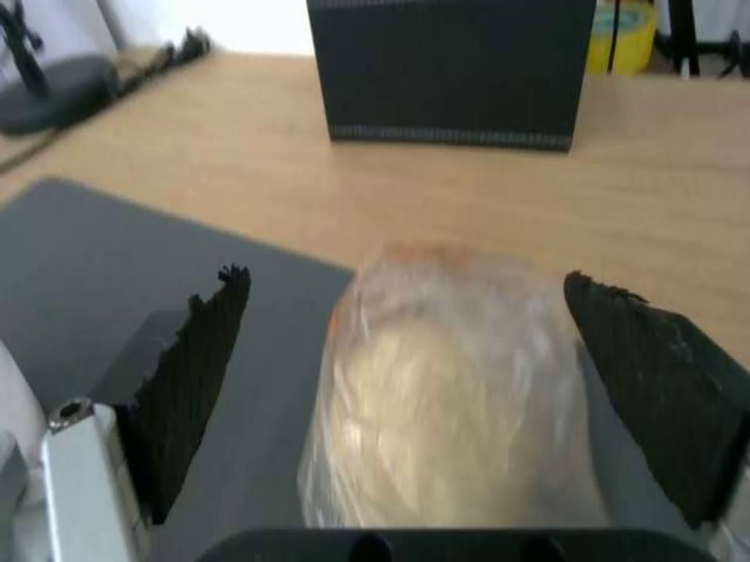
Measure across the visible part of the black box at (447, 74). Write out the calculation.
True span ~ 19.6 cm
Edge pixels: (319, 74), (582, 74)
Span in pixels = 582 - 319 = 263 px
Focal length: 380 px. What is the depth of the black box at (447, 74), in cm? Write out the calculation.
Distance from the camera = focal length * true span / span in pixels = 380 * 19.6 / 263 = 28.3 cm
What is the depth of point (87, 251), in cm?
29.4
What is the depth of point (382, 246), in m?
0.253
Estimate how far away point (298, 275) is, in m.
0.246
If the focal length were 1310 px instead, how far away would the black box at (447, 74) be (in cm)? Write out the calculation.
Distance from the camera = focal length * true span / span in pixels = 1310 * 19.6 / 263 = 97.6 cm
